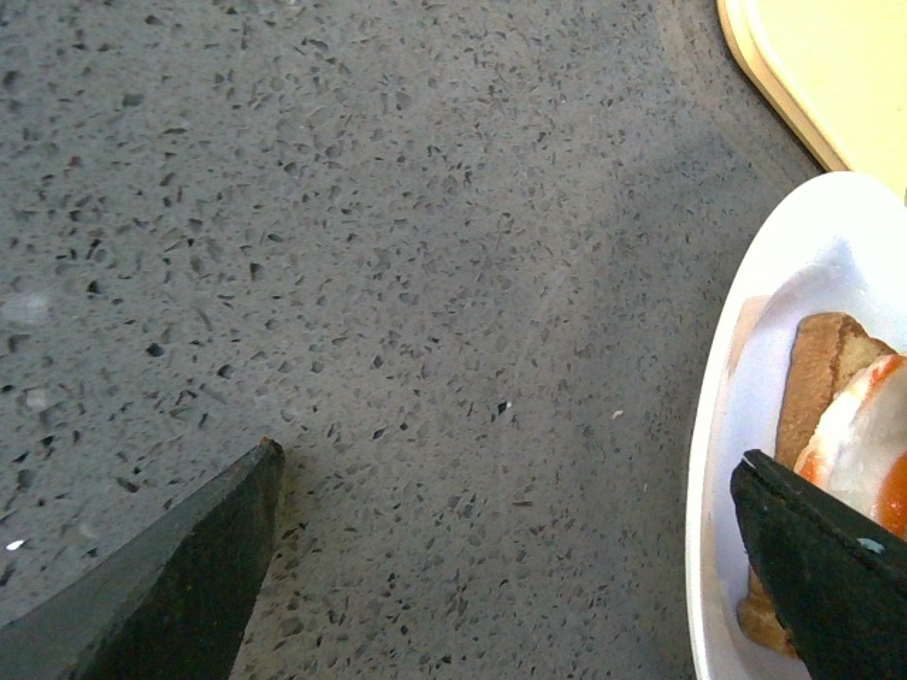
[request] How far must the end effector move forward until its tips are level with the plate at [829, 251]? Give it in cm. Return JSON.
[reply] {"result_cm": 10}
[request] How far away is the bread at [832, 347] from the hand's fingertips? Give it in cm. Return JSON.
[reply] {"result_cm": 15}
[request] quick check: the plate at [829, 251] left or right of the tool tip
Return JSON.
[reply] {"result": "right"}
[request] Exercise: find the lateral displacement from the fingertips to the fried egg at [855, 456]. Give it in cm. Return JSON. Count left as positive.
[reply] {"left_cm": -12}
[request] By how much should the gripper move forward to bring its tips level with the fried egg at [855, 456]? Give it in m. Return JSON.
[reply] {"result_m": 0.06}
